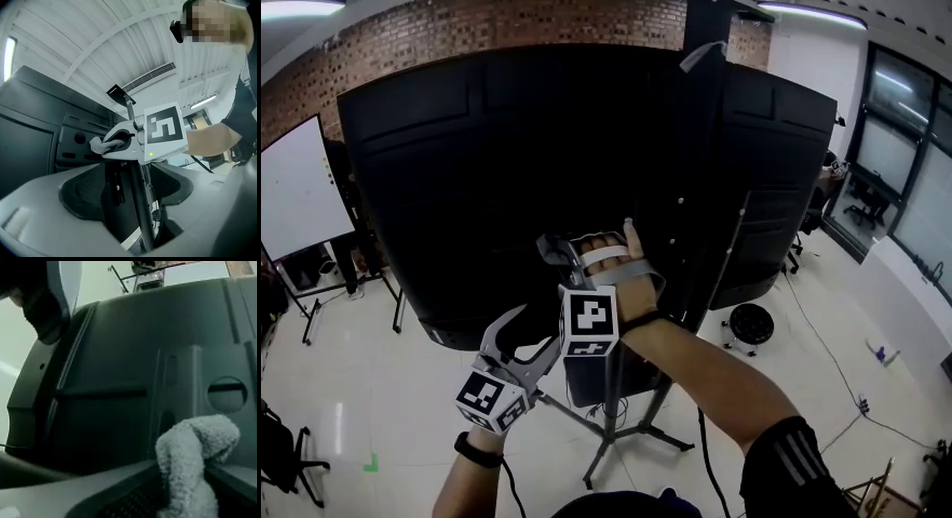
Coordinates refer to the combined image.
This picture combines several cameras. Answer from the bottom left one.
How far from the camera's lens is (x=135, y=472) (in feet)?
0.293

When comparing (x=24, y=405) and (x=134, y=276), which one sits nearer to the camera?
(x=24, y=405)

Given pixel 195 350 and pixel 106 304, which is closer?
pixel 195 350

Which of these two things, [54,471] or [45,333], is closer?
[45,333]

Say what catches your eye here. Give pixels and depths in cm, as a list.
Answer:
- grey cloth (189, 492): 7.1 cm

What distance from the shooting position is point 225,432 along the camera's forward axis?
9.6 centimetres

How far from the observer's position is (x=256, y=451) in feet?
0.302

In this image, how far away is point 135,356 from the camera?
0.298m

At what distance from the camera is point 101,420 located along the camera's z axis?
0.896 ft

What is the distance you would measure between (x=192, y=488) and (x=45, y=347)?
407mm

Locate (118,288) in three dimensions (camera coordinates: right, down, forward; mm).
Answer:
(-247, -1633, 2717)

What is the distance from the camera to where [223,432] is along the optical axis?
96mm

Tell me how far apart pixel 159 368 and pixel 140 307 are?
0.838 ft

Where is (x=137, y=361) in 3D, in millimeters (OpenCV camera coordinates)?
(14, -46, 291)

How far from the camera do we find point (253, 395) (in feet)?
0.349

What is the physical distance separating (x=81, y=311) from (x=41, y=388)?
0.227 metres

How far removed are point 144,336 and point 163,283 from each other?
2305mm

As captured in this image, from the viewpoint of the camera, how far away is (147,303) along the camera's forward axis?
1.162 feet
